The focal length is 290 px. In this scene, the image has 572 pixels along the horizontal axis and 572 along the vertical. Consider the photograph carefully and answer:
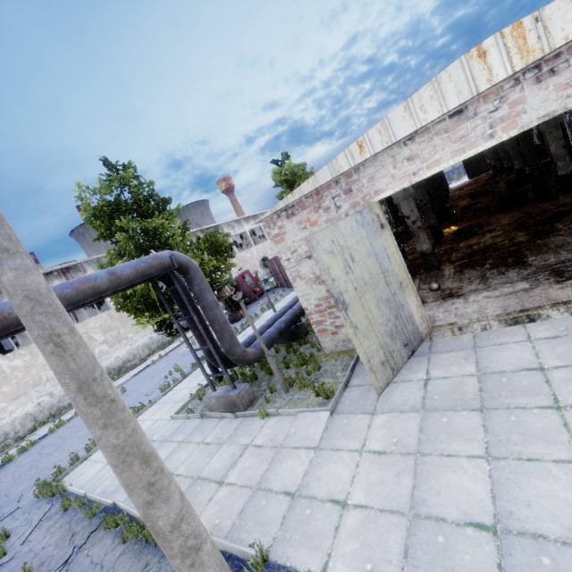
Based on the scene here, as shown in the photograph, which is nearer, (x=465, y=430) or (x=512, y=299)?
(x=465, y=430)

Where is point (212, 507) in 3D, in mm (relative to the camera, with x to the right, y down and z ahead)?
(-1467, 4402, 5691)

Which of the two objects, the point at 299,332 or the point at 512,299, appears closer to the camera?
the point at 512,299

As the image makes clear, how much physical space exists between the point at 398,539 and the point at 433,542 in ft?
1.40

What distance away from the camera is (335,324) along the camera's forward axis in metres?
9.34

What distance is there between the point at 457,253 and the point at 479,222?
18.1 feet

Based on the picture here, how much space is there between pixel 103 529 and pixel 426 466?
7141mm

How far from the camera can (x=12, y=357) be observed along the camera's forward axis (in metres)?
19.2

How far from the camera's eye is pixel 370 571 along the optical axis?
3525 millimetres

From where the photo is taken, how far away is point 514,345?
6074mm

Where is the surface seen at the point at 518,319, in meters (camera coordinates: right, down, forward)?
(5.48, 0.79, 6.73)

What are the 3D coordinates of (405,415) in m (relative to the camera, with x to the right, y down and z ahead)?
(2.35, 2.55, 5.64)

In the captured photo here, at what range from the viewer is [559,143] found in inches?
530

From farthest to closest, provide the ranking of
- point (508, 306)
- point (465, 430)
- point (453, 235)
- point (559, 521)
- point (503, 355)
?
point (453, 235) > point (508, 306) > point (503, 355) > point (465, 430) > point (559, 521)

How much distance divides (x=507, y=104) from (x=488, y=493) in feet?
22.2

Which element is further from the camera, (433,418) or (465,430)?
(433,418)

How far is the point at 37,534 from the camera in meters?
7.57

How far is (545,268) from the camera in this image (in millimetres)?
8297

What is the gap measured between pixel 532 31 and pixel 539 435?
6.66 metres

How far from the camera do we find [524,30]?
16.4ft

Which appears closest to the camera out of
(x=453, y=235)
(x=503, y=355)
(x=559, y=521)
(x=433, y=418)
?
(x=559, y=521)

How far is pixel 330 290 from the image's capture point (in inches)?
234

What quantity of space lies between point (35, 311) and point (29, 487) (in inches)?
498
